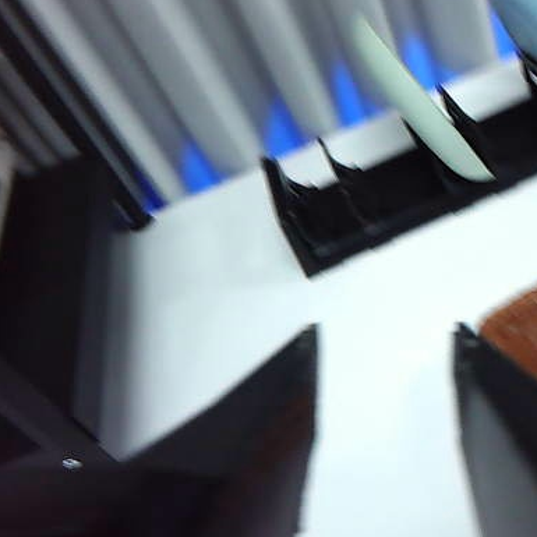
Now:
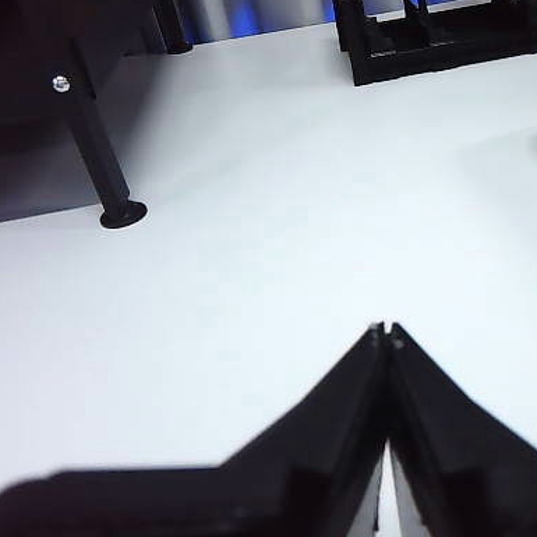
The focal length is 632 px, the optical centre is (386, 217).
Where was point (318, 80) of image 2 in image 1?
[274, 270]
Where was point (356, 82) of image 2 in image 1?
[306, 273]
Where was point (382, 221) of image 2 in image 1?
[346, 488]
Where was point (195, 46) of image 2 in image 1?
[156, 215]
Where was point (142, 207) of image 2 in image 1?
hidden
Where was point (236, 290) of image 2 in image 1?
out of view
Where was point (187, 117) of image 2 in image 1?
[168, 340]
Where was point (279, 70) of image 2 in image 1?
[237, 253]
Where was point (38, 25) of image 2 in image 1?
[40, 436]
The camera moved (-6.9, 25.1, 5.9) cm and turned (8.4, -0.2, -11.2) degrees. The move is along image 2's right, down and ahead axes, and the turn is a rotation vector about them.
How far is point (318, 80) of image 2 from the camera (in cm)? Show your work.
In image 1: (274, 270)
Lens distortion: small
With the camera's turn undone = (274, 270) rotated by (-8.4, 0.2, 11.2) degrees = (256, 341)
Parallax in y = 341 - 80 = 261 px
Pixels from centre = 341 - 217 = 124 px
Depth = (focal length · move down - pixels from centre · move ahead) / parallax = (632 · 25.1 - 124 · 5.9) / 261 = (15863.2 - 731.6) / 261 = 15131.6 / 261 = 58.0 cm
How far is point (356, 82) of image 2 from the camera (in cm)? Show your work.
In image 1: (306, 273)
Lens distortion: small
With the camera's turn undone = (306, 273) rotated by (-8.4, 0.2, 11.2) degrees = (288, 351)
Parallax in y = 351 - 82 = 269 px
Pixels from centre = 351 - 217 = 134 px
Depth = (focal length · move down - pixels from centre · move ahead) / parallax = (632 · 25.1 - 134 · 5.9) / 269 = (15863.2 - 790.6) / 269 = 15072.6 / 269 = 56.0 cm
